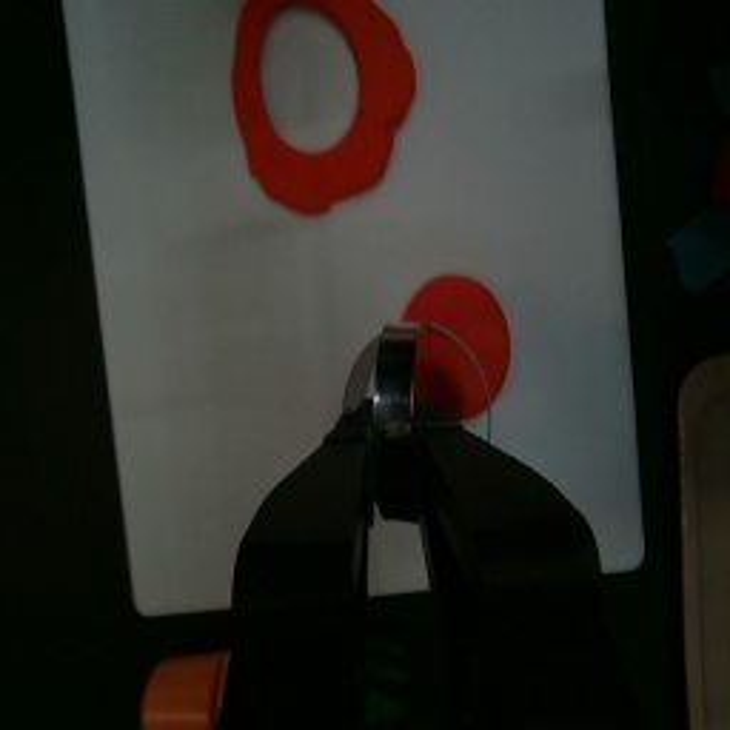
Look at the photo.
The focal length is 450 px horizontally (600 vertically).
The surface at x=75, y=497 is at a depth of 25cm.
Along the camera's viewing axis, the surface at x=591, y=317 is 21cm out.
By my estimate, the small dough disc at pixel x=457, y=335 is 22cm from the camera.
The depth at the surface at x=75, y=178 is 24cm.
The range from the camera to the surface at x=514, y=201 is 21cm.
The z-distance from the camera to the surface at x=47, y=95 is 24cm.
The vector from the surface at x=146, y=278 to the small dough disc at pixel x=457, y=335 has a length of 17cm.
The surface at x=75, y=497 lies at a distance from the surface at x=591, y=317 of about 29cm.
